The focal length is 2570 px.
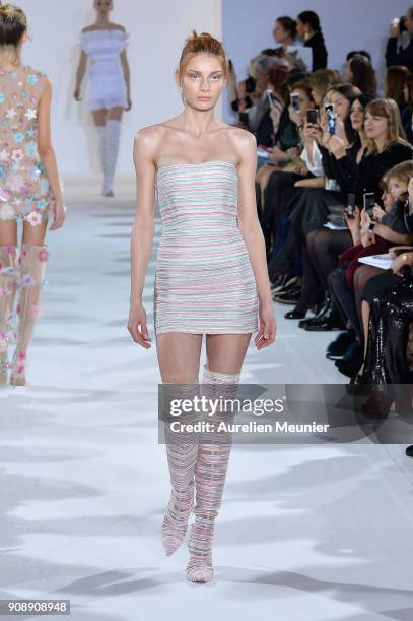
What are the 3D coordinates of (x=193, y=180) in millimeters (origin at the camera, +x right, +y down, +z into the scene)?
(-29, -287, 5641)

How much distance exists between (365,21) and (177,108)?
829cm

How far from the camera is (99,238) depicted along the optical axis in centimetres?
1841

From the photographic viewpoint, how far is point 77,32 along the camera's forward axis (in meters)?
27.7

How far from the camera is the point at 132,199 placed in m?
23.9

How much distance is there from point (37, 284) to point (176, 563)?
3730mm

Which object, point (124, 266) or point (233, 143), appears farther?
point (124, 266)

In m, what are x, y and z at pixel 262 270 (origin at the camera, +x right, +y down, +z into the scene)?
(0.13, -0.09, 5.84)

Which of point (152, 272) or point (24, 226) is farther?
point (152, 272)

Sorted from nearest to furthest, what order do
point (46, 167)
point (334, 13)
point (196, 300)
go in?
point (196, 300), point (46, 167), point (334, 13)

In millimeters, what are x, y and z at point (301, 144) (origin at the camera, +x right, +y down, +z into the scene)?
(533, -928, 14344)

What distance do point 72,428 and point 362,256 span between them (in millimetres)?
1869

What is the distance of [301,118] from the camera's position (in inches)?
559

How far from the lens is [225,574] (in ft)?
19.7

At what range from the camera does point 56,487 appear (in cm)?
739

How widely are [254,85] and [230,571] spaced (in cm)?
1460

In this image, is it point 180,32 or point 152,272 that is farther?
point 180,32

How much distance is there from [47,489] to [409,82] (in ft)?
20.8

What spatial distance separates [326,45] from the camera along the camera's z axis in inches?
823

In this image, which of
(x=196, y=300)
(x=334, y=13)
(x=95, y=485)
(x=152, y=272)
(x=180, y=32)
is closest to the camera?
(x=196, y=300)

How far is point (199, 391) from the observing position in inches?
229

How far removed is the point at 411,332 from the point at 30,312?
1824 mm

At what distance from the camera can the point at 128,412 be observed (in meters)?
9.12
